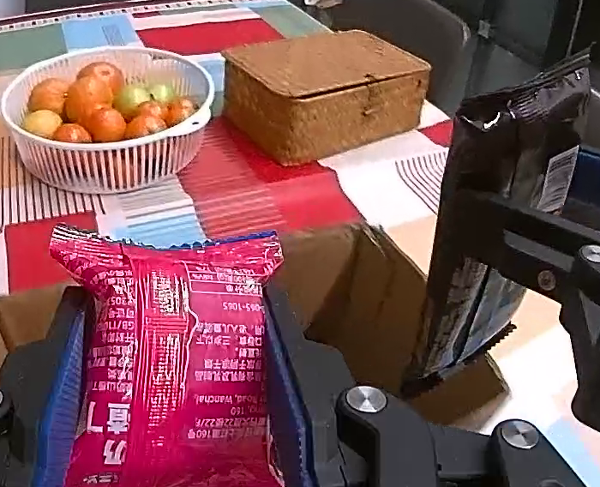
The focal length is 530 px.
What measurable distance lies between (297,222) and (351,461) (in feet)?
1.533

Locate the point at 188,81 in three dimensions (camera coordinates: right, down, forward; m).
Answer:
(-0.140, -0.206, 0.638)

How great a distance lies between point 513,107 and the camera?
11.7cm

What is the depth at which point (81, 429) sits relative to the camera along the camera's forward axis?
0.087m

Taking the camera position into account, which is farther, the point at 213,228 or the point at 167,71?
the point at 167,71

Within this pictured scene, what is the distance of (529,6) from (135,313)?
175.0 centimetres

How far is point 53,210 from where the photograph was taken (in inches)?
19.89

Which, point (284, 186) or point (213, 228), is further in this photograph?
point (284, 186)

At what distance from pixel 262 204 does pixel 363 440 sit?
48.5 cm

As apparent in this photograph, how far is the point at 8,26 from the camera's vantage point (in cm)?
88.3

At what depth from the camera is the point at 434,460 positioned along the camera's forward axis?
0.239ft

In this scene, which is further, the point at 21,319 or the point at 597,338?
the point at 21,319

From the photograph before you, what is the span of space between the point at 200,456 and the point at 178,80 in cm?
62.5

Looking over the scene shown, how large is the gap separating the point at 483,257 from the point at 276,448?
7.1cm

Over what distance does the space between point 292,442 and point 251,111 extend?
57.1cm

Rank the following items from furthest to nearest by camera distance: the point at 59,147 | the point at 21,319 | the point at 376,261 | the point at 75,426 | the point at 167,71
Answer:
the point at 167,71 > the point at 59,147 > the point at 376,261 > the point at 21,319 > the point at 75,426

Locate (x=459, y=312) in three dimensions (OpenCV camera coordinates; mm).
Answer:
(51, 23, 162)

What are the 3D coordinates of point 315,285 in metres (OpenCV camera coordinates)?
(0.010, 0.027, 0.341)

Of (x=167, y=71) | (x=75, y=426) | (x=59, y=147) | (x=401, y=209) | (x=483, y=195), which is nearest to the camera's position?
(x=75, y=426)

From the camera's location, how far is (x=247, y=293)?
111mm

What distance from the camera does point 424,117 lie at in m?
0.749

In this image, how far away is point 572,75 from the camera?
4.99 inches

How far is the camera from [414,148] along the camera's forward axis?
67.8 cm
